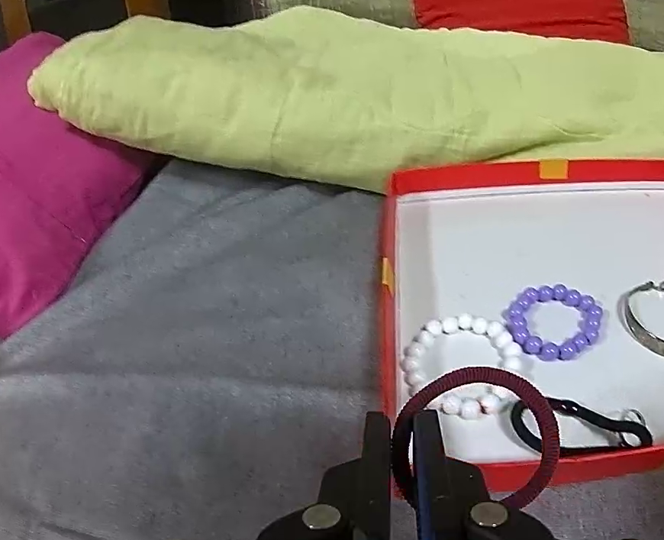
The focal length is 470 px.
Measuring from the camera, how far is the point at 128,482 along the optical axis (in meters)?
0.22

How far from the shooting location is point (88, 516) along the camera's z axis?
20.1cm

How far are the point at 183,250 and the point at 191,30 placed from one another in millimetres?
268

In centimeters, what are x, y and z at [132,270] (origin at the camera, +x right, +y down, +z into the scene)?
(-17.1, -0.2, 37.5)

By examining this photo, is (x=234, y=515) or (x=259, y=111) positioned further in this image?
(x=259, y=111)

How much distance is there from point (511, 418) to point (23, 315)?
0.39m

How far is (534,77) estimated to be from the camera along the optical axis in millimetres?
379

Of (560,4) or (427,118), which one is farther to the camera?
(560,4)

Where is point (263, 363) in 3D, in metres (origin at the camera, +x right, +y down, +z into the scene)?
(-0.041, 0.055, 0.271)

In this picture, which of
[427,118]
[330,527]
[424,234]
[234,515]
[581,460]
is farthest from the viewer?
[427,118]

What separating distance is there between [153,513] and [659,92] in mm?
545

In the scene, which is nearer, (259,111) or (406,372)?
(406,372)

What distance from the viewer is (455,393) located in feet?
0.72

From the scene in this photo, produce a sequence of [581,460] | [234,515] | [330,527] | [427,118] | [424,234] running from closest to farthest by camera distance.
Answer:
1. [330,527]
2. [581,460]
3. [234,515]
4. [424,234]
5. [427,118]

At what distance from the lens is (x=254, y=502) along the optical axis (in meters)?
0.20

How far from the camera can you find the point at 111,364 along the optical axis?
29.0 centimetres

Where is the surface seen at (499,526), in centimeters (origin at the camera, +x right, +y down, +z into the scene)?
(2.9, 4.5, 7.0)

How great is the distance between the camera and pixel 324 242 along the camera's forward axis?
36.1 centimetres

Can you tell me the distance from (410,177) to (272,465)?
254 millimetres

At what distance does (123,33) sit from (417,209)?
36.5 centimetres

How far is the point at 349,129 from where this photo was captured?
14.74 inches

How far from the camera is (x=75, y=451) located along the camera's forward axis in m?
0.24

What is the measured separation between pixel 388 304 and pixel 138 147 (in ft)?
1.02
